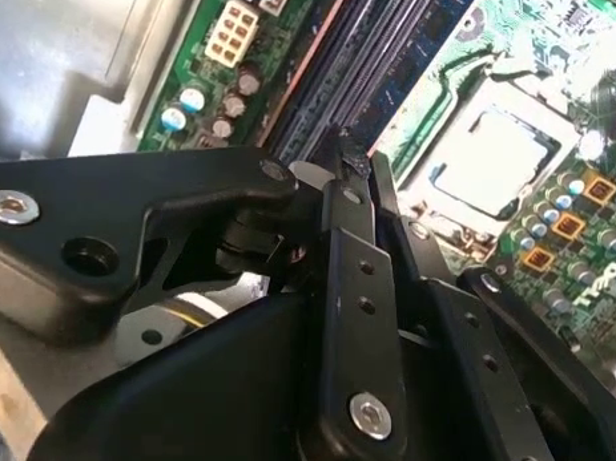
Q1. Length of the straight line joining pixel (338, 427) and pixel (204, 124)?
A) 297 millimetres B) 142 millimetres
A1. B

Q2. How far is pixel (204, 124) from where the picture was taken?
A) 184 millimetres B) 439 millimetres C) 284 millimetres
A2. A

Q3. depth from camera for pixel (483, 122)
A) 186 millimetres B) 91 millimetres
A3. A

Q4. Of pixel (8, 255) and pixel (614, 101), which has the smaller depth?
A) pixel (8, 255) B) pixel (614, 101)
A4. A

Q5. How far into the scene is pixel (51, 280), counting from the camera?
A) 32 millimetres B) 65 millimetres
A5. B

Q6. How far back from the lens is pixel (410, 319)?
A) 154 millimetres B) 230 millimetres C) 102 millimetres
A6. C

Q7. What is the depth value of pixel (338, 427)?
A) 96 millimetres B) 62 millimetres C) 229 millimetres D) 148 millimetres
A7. B

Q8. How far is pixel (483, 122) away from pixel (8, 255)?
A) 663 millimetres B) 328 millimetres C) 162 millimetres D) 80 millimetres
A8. C

